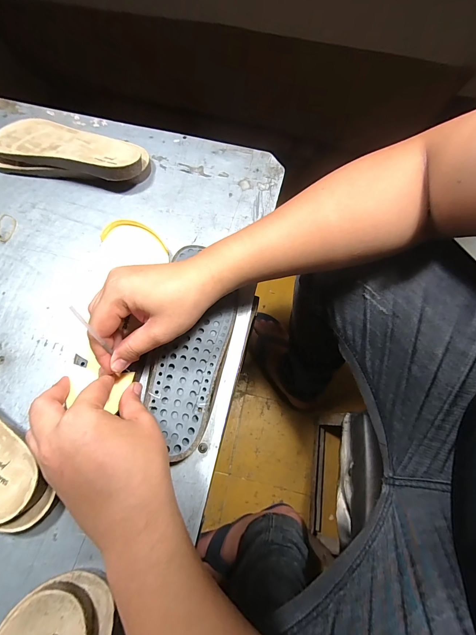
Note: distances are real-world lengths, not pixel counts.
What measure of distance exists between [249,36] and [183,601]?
3.893ft

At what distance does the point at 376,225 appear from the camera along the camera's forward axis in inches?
11.01

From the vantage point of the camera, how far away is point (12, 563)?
0.908 feet

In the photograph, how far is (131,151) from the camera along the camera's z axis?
1.426ft

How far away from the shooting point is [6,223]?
1.348 feet

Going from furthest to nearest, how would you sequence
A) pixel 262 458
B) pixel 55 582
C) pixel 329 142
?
pixel 329 142 → pixel 262 458 → pixel 55 582

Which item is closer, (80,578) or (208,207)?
(80,578)

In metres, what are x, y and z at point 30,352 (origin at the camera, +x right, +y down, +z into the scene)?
(-0.265, 0.044, 0.347)

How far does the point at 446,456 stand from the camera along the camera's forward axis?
1.131ft

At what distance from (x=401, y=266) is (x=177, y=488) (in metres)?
0.366

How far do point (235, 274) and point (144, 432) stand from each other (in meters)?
0.172

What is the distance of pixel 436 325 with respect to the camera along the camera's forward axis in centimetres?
34.8

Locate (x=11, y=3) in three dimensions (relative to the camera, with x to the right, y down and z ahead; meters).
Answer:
(-0.715, -0.991, 0.826)

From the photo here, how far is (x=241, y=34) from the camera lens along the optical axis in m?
0.804

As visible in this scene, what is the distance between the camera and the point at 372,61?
31.31 inches

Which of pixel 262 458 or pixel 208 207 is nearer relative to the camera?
pixel 208 207

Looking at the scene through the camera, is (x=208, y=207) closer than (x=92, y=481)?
No

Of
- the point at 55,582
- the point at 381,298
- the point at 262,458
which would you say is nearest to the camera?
the point at 55,582

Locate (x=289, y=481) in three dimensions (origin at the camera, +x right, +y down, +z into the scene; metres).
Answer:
(0.124, 0.406, 0.720)

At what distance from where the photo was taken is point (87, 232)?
1.355 feet

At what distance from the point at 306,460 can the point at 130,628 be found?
0.624 metres

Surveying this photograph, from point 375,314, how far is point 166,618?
349mm

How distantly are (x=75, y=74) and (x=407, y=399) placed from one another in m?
1.476
